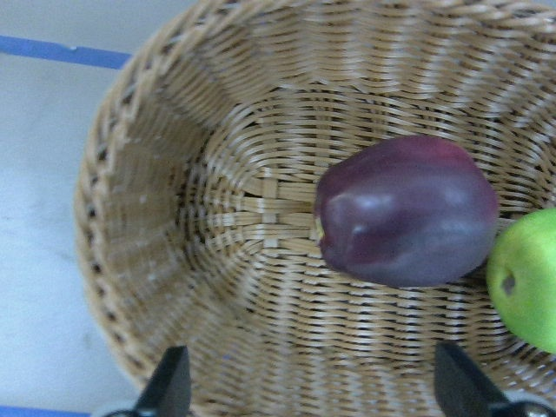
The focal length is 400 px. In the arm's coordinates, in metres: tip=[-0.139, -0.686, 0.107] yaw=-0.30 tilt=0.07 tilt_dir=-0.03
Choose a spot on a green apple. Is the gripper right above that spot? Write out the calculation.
Green apple: at (522, 260)
Spot straight below the gripper: (288, 285)
Gap right in the image ≈ 0.124 m
Gap up in the image ≈ 0.021 m
Image right, in the arm's axes = (cos(yaw), sin(yaw)) = (cos(-0.30), sin(-0.30)) = (0.955, -0.296)
Image up, in the arm's axes = (-sin(yaw), cos(yaw)) = (0.296, 0.955)
Move = gap right · image right + gap up · image up = 0.124 · (0.955, -0.296) + 0.021 · (0.296, 0.955) = (0.125, -0.017) m
Target = tip + move = (-0.139, -0.686) + (0.125, -0.017) = (-0.014, -0.703) m
Length of the move = √(0.125² + (-0.017)²) = 0.126 m
Lined up (within 0.02 m)? 0.126 ≥ 0.02, so no
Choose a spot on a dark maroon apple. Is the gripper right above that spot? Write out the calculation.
Dark maroon apple: at (406, 210)
Spot straight below the gripper: (288, 285)
Gap right in the image ≈ 0.050 m
Gap up in the image ≈ 0.053 m
Image right, in the arm's axes = (cos(yaw), sin(yaw)) = (cos(-0.30), sin(-0.30)) = (0.955, -0.296)
Image up, in the arm's axes = (-sin(yaw), cos(yaw)) = (0.296, 0.955)
Move = gap right · image right + gap up · image up = 0.050 · (0.955, -0.296) + 0.053 · (0.296, 0.955) = (0.063, 0.036) m
Target = tip + move = (-0.139, -0.686) + (0.063, 0.036) = (-0.076, -0.650) m
Length of the move = √(0.063² + 0.036²) = 0.073 m
Lined up (within 0.02 m)? 0.073 ≥ 0.02, so no
